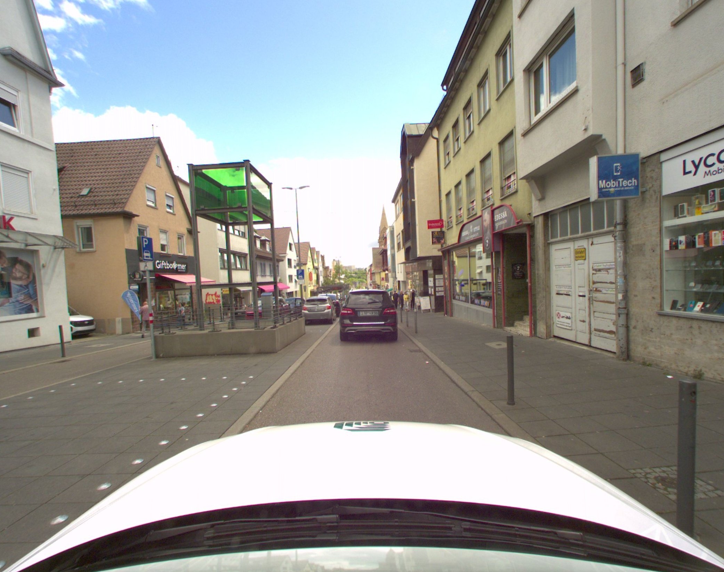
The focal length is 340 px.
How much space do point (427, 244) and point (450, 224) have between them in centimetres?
443

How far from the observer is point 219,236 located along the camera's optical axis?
98.0ft

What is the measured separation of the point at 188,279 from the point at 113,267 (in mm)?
4545

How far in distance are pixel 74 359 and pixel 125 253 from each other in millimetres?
9099

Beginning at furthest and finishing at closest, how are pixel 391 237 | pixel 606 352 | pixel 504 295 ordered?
pixel 391 237 > pixel 504 295 > pixel 606 352

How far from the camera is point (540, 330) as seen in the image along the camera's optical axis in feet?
29.2

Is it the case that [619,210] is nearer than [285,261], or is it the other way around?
[619,210]

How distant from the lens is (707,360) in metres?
4.64

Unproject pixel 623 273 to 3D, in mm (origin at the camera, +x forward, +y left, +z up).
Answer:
(6004, -4589, 212)

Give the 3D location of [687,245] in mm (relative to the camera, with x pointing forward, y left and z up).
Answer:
(4919, -4664, 572)

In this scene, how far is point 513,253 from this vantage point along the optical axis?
35.9ft

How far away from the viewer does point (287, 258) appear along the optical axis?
54065 mm

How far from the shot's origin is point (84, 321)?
16.0 metres

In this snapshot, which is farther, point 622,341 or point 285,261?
point 285,261

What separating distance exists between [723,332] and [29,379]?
497 inches

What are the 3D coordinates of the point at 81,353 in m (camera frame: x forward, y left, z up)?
(11.27, 9.53, -2.27)

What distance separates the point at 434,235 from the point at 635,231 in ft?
41.0

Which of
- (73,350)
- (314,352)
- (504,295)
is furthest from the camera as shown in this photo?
(73,350)

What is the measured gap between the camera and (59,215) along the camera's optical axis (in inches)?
544

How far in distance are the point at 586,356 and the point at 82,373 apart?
35.9 feet

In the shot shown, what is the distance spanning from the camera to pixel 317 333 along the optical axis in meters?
13.5

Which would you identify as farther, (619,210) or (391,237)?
(391,237)

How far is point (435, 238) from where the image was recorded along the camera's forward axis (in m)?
18.1
